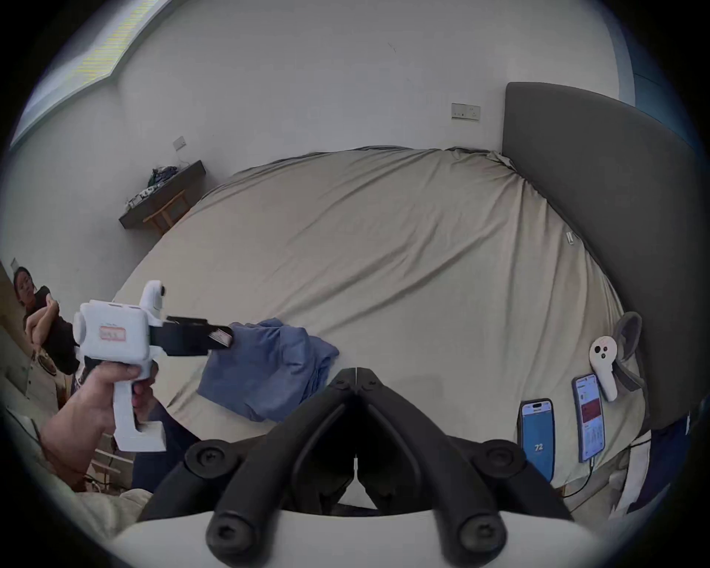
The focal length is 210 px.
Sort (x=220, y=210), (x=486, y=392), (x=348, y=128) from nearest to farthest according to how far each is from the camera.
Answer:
1. (x=486, y=392)
2. (x=220, y=210)
3. (x=348, y=128)

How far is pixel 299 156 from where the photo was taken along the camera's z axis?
1.242 meters

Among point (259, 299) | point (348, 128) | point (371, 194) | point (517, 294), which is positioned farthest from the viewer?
point (348, 128)

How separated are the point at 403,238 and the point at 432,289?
0.171m

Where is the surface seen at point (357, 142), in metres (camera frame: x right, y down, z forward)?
(0.016, -0.892, 1.130)

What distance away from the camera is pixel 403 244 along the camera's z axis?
1.604 feet

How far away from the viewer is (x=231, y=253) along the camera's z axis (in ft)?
1.926

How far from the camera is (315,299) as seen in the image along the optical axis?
41.7 centimetres

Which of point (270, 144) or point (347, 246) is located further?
point (270, 144)

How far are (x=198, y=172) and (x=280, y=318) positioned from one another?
1.793m

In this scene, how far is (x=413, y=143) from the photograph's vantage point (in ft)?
3.512

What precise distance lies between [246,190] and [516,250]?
1214mm

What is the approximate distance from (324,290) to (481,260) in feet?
1.169

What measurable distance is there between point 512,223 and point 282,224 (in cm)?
72.0

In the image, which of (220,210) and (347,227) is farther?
(220,210)

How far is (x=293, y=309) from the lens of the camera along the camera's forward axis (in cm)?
40.8

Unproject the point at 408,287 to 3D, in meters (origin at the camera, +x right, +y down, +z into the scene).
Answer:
(0.104, 0.007, 0.403)

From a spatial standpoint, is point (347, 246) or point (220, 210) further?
point (220, 210)

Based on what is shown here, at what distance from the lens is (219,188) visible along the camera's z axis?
1148 millimetres

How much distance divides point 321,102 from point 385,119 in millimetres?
396

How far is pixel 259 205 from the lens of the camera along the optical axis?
2.602 feet

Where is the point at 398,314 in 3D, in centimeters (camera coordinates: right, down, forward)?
(7.8, 5.4, 36.8)

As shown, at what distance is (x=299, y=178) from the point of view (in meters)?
0.927
